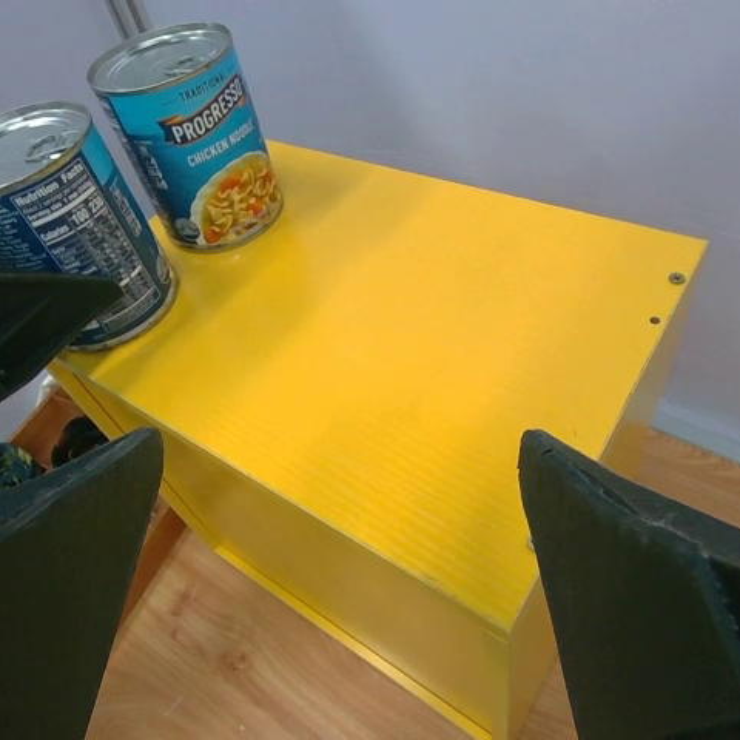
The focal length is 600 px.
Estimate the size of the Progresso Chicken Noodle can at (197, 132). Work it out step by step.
Actual span ≈ 13.7 cm
Endpoints: (147, 32), (250, 237)
Span in the image = √((250 − 147)² + (237 − 32)²) = 229 px
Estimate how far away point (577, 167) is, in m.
0.520
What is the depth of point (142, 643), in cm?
59.0
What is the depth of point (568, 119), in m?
0.495
